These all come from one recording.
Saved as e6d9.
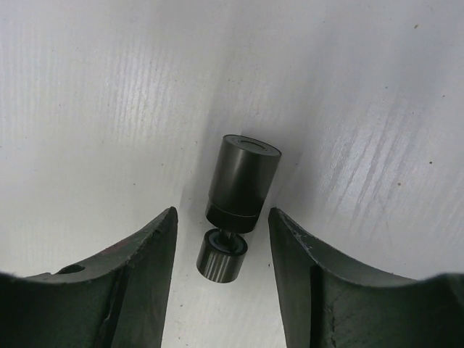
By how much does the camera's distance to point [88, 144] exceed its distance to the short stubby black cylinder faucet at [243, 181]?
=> ~3.6 centimetres
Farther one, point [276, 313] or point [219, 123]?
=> Point [276, 313]
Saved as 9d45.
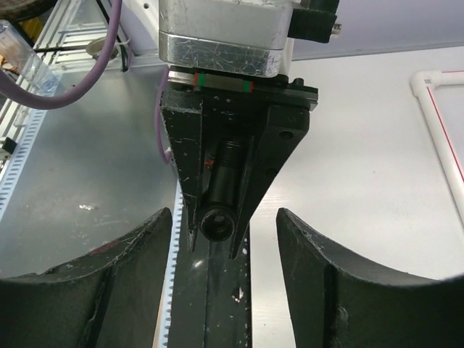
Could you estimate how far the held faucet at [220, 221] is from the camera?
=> ~17.5 centimetres
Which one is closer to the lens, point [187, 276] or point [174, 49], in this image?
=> Point [174, 49]
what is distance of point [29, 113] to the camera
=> ~66.2 centimetres
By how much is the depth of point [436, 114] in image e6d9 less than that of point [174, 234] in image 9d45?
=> 35.7 centimetres
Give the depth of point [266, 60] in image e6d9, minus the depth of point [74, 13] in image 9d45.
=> -71.3 centimetres
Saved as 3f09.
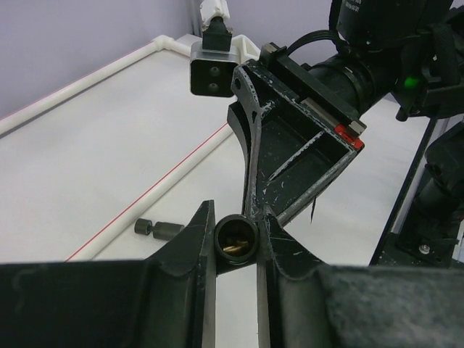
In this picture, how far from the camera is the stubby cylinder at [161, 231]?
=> ~40.7 centimetres
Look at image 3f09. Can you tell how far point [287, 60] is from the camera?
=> ~19.5 centimetres
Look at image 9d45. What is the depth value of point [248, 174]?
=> ~17.3 centimetres
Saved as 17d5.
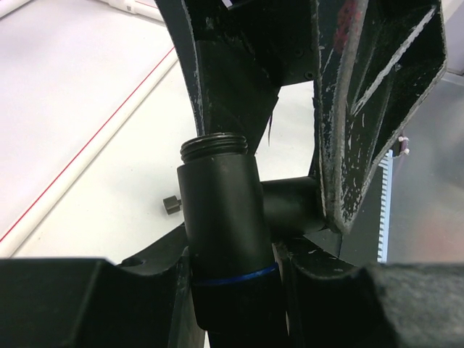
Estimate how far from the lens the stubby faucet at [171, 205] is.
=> ~39.0 centimetres
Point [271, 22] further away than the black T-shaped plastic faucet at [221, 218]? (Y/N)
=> Y
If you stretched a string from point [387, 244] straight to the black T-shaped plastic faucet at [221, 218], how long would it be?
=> ~41.8 centimetres
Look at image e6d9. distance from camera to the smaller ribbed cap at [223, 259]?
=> ~13.3 centimetres
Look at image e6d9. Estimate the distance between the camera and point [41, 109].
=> ~15.9 centimetres
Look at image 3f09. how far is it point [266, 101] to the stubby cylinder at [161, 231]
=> ~28.3 centimetres
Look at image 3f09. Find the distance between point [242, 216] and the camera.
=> ~12.0 centimetres
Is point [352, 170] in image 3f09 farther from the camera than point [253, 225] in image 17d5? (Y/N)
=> Y
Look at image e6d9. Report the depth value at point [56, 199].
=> ~17.4 centimetres
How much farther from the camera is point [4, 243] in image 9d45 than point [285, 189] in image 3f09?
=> 34.4 centimetres
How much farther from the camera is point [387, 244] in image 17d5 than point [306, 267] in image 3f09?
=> 34.2 centimetres
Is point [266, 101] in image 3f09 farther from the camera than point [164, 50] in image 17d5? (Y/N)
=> N
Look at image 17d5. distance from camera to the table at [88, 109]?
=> ~49.1 centimetres
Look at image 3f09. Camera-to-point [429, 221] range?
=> ~42.2 centimetres
